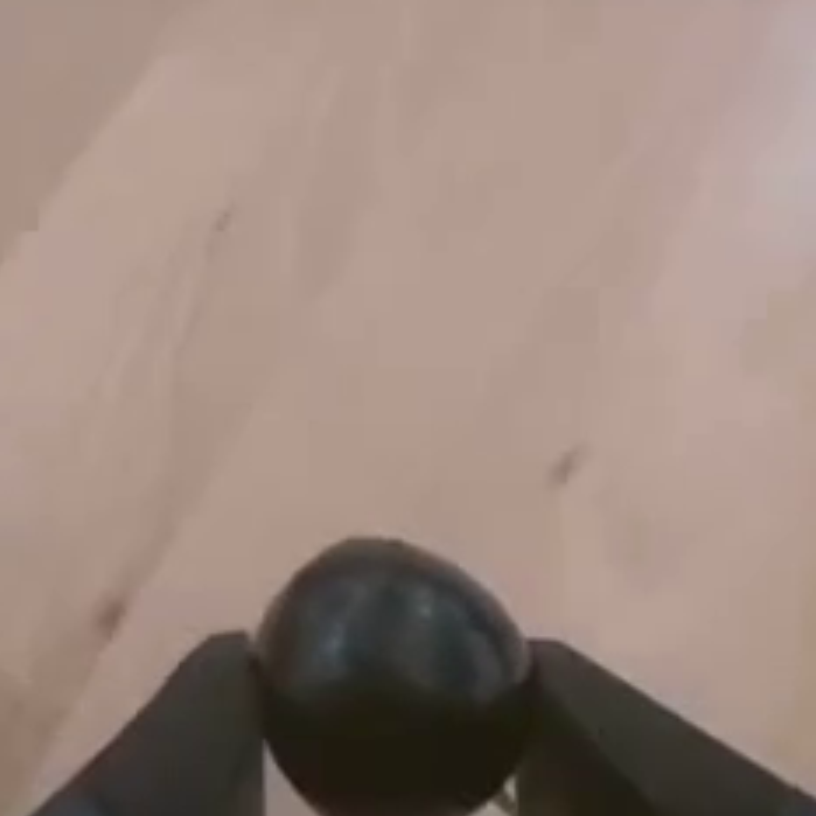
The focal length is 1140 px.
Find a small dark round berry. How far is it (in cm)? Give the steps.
Position in the image: (393, 684)
Edge pixels: (286, 585), (494, 793)
Size in pixels = √((494 - 286)² + (793 - 585)²) = 294 px
Physical size ≈ 2.4 cm
Distance = focal length × physical size / size in pixels = 1140 × 2.4 / 294 = 9.3 cm
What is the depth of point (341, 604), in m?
0.094
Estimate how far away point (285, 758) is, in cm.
9.7
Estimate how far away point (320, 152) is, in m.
0.194
